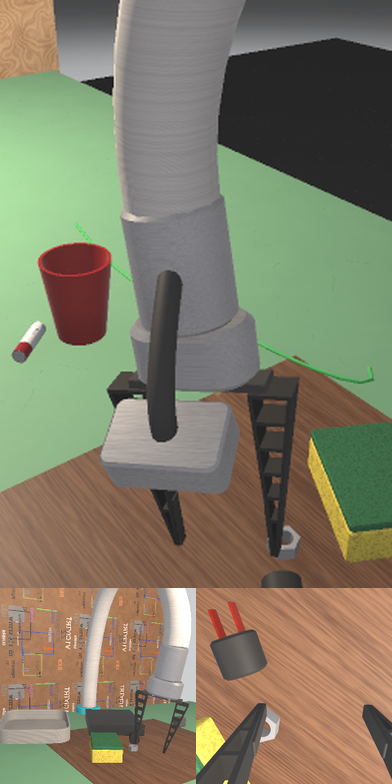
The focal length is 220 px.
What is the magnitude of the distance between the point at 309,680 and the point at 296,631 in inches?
1.23

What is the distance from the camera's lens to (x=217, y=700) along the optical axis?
15.6 centimetres

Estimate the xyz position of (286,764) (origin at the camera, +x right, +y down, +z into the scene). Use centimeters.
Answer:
(-0.6, 5.9, 16.2)

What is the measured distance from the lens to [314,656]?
132mm

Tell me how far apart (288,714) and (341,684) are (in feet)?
0.137

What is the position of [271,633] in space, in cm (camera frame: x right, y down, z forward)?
(-1.4, -3.2, 13.2)

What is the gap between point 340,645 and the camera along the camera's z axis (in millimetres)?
127

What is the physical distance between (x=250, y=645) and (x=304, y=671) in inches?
1.50

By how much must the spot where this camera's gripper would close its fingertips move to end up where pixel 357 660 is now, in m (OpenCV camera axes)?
(0.025, -0.030, -0.009)

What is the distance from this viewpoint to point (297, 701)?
0.471 ft

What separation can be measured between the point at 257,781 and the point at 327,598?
0.143 m

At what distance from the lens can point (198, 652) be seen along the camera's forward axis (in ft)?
0.481

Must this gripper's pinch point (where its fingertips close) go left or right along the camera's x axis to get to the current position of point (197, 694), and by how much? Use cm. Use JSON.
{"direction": "left", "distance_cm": 8.3}

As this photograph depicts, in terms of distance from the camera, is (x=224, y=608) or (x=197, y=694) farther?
(x=197, y=694)

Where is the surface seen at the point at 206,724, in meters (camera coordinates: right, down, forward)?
(-0.061, 0.027, 0.153)

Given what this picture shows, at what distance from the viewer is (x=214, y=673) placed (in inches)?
5.88

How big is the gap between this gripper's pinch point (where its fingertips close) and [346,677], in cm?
2.8

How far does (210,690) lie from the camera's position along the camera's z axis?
15.4 centimetres

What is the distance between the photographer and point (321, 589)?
0.391 feet

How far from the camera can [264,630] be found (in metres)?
0.133

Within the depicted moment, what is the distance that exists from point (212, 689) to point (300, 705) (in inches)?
2.50

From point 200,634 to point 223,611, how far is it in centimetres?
2.3

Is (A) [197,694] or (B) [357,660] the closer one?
(B) [357,660]
